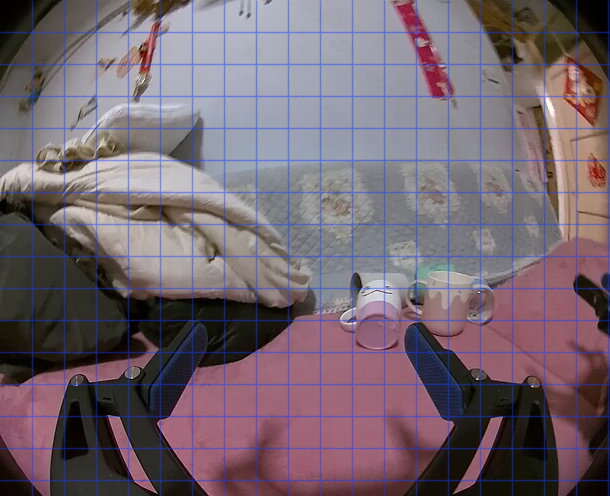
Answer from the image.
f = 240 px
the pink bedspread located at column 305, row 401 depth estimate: 21.1cm
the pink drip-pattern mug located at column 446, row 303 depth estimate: 30.2cm
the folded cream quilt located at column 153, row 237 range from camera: 28.1cm
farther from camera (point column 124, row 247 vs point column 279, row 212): point column 279, row 212
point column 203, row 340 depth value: 10.3cm
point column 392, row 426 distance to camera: 16.1cm
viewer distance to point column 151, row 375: 6.3cm
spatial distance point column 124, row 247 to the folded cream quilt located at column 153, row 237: 4.7cm
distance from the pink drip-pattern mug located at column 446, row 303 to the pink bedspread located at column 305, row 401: 24.5cm
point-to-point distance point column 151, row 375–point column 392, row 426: 20.2cm
